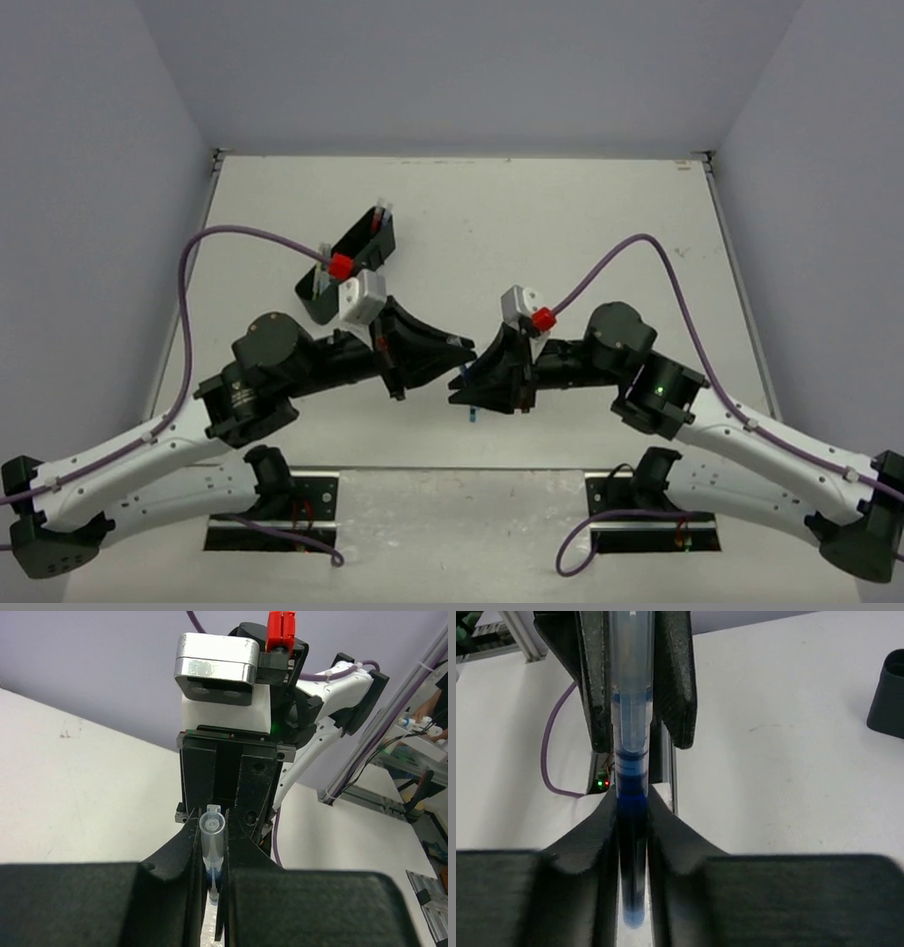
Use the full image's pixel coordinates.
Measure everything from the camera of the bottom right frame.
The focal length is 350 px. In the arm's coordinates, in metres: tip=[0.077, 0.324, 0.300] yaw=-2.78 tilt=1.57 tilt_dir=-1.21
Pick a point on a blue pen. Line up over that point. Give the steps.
Blue pen: pixel (630, 728)
Where the gripper would land: (704, 927)
Gap right in the image ~ 0.016 m (as if seen from straight overhead; perspective puts the point's pixel left of the landing spot)
Gap up in the image ~ -0.026 m (as if seen from straight overhead; perspective puts the point's pixel above the landing spot)
Image right, in the arm's axes = (cos(yaw), sin(yaw)) = (cos(-2.78), sin(-2.78)) = (-0.935, -0.354)
Image up, in the arm's axes = (-sin(yaw), cos(yaw)) = (0.354, -0.935)
Move = gap right * image right + gap up * image up = 0.016 * (-0.935, -0.354) + (-0.026) * (0.354, -0.935) = (-0.024, 0.019) m
Goal = tip + move = (0.077, 0.324) + (-0.024, 0.019) = (0.053, 0.343) m
Distance to move = sqrt((-0.024)**2 + 0.019**2) = 0.031 m
Lined up before the move (within 0.02 m)? 0.031 >= 0.02, so no
